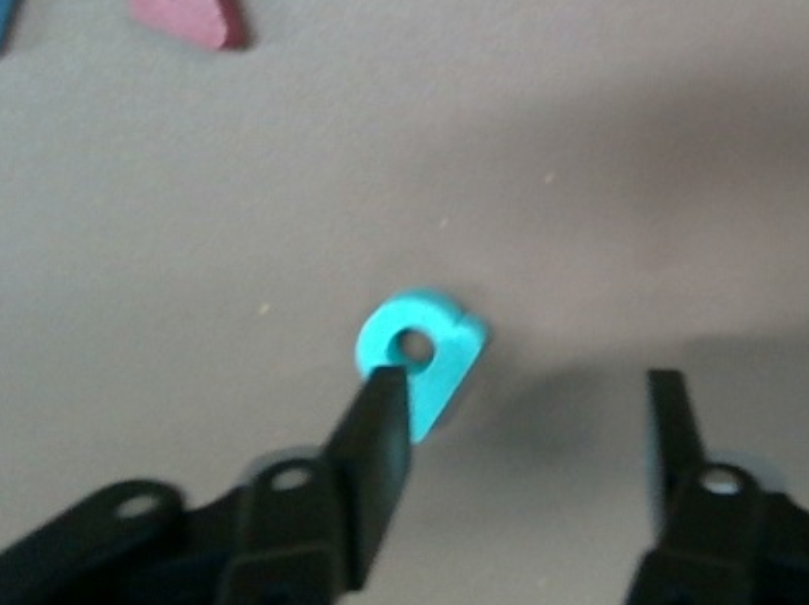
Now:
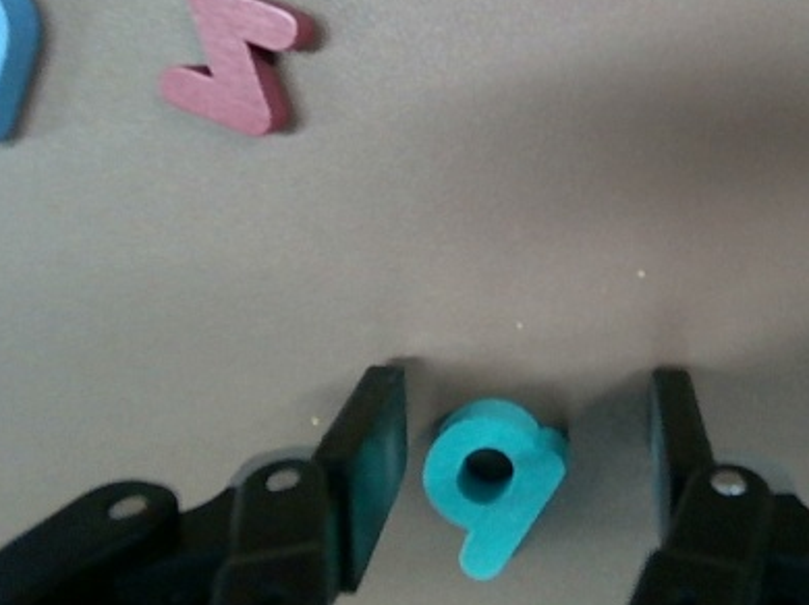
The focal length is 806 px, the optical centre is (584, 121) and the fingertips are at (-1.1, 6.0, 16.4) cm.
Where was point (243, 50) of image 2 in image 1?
out of view
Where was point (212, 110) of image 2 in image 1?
[175, 29]
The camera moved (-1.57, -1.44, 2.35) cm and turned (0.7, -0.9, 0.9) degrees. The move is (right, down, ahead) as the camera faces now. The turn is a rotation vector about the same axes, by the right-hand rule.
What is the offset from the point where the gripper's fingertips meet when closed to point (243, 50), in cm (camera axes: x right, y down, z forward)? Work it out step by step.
Match in image 1: out of view, so can't triangulate
Depth ≈ 14.5 cm
Right of the camera = (x - centre x) * depth / focal length = (243 - 584) * 14.5 / 806 = -6.1 cm
Down from the camera = (y - centre y) * depth / focal length = (50 - 121) * 14.5 / 806 = -1.3 cm
Offset = (right, down, depth) - fingertips = (-6.1, -1.3, 14.5) - (-1.1, 6.0, 16.4) = (-5.0, -7.3, -1.9) cm
Between the fingers? no
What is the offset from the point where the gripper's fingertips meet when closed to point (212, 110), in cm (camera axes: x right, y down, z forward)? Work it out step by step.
Match in image 1: (175, 29)
Lens distortion: small
Without the rotation = (175, 29) rotated by (-0.7, 0.9, -0.9) degrees = (190, 46)
Parallax in y = 46 - 110 = -64 px
Pixels from centre = 46 - 121 = -75 px
Depth = (focal length * move down - pixels from centre * move ahead) / parallax = (806 * (-1.44) - (-75) * 2.35) / (-64) = (-1160.64 - (-176.25)) / (-64) = -984.39 / (-64) = 15.4 cm
Right of the camera = (x - centre x) * depth / focal length = (212 - 584) * 15.4 / 806 = -7.1 cm
Down from the camera = (y - centre y) * depth / focal length = (110 - 121) * 15.4 / 806 = -0.2 cm
Offset = (right, down, depth) - fingertips = (-7.1, -0.2, 15.4) - (-1.1, 6.0, 16.4) = (-6.0, -6.2, -1.0) cm
Between the fingers? no
